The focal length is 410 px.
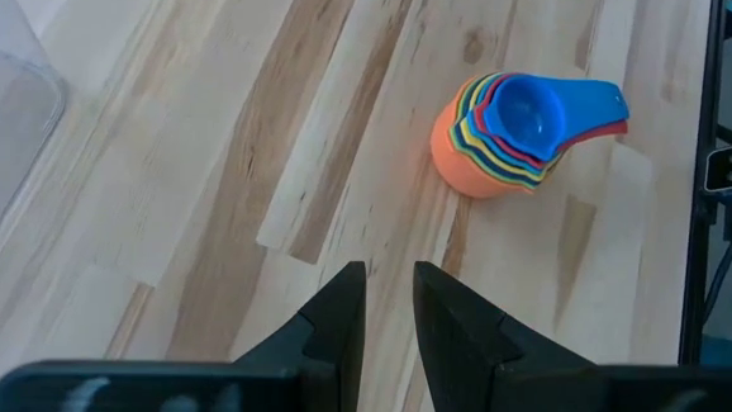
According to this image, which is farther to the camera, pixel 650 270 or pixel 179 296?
pixel 650 270

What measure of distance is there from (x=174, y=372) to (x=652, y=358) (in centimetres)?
41.4

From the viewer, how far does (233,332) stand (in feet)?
0.84

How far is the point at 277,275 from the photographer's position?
27.2 centimetres

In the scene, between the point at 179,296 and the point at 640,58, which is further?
the point at 640,58

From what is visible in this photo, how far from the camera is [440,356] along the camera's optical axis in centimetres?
8.3

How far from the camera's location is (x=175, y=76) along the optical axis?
0.28 meters

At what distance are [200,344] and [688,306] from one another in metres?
0.40

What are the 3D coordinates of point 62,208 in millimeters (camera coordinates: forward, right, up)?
(244, -186, -2)

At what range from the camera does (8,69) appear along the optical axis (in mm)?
252

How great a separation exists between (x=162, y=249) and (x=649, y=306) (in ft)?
1.27

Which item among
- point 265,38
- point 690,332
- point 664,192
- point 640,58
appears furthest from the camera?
point 640,58

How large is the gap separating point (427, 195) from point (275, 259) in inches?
4.85

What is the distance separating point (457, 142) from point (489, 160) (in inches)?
0.91

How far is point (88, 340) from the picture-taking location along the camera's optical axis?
0.23 meters

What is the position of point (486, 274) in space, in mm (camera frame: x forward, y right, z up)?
(315, 92, -52)

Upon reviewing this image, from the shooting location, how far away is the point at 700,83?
0.43m

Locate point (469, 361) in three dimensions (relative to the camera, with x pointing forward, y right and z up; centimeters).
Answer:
(6.8, 1.7, -2.6)

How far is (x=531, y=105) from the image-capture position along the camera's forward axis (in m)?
0.27

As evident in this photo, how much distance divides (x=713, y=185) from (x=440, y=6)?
0.971 feet

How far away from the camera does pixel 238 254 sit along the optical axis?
26.8 centimetres

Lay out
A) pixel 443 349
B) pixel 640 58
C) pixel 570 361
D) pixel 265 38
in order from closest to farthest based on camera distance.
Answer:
1. pixel 570 361
2. pixel 443 349
3. pixel 265 38
4. pixel 640 58

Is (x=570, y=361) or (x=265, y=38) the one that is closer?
(x=570, y=361)
